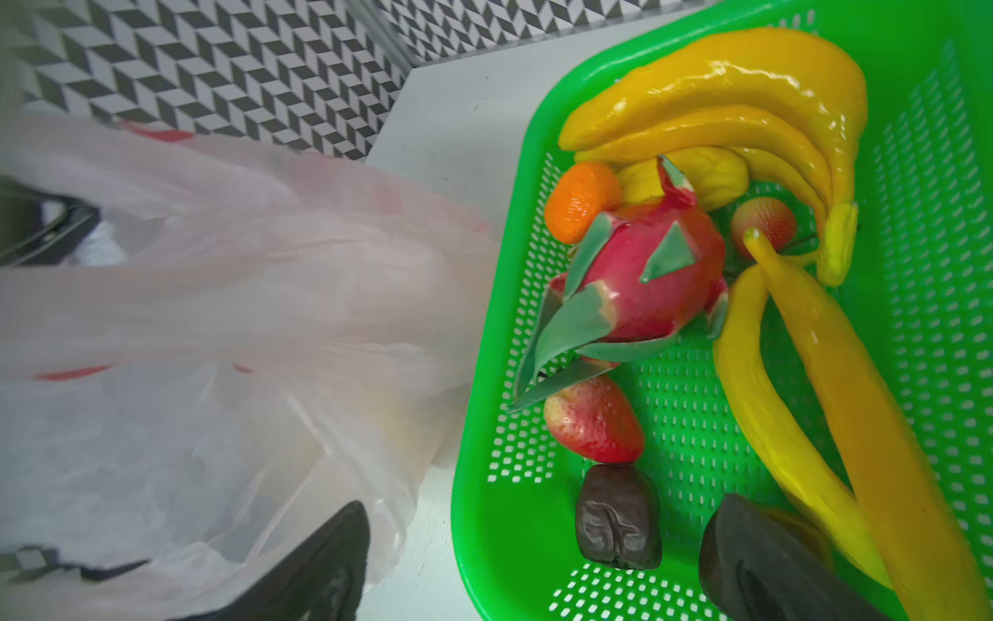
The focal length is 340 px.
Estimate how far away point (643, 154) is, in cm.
25.7
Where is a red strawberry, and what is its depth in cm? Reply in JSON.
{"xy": [593, 419], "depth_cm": 23.2}
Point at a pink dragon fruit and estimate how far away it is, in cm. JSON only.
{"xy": [644, 275], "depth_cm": 19.4}
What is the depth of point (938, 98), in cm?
18.8
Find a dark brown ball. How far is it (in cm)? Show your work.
Location: (618, 516)
Edge pixels: (575, 517), (659, 517)
Apparent size = 659 - 575 = 84 px
Real size ≈ 4.9 cm
Depth = focal length · real size / apparent size = 340 · 4.9 / 84 = 19.8 cm
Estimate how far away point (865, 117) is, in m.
0.181
